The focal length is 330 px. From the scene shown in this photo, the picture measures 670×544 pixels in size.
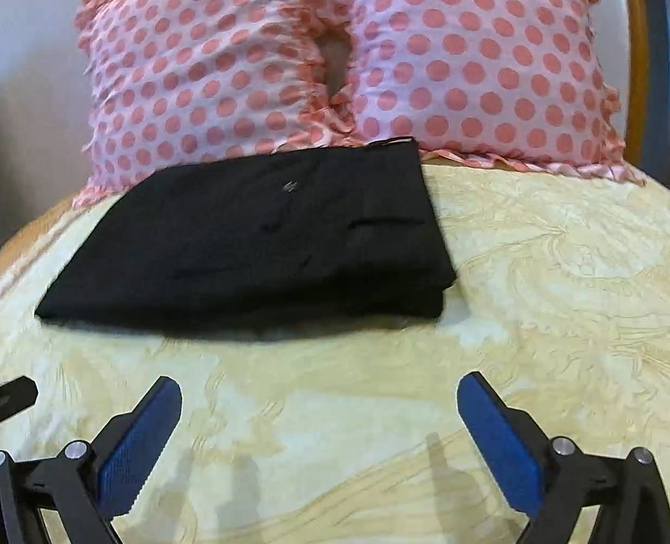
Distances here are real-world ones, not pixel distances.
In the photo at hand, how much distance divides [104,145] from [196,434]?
1.728 ft

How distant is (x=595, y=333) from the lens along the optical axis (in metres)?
0.151

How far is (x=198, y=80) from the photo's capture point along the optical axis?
39.0cm

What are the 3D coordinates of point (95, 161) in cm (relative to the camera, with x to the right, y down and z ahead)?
(-42.4, -20.2, 45.9)

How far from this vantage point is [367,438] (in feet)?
0.423

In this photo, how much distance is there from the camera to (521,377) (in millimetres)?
140

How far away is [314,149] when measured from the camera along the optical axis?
33.7 centimetres

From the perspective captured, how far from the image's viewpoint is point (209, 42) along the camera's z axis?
14.53 inches

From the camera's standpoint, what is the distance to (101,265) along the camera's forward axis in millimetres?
236

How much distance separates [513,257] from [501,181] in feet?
0.497

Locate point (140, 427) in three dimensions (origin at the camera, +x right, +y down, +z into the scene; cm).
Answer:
(-5.4, 4.3, 7.4)

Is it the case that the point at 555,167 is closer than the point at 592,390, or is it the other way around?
the point at 592,390

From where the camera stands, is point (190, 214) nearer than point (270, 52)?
Yes

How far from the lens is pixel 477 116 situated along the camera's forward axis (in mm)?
349

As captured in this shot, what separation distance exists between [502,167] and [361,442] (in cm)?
36.8

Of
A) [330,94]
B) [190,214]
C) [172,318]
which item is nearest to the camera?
[172,318]

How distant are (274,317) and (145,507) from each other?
12.0cm

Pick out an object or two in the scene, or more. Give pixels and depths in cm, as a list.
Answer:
- pillows (472, 49): 30.9 cm
- pants (256, 238): 22.1 cm
- bed (563, 308): 17.2 cm
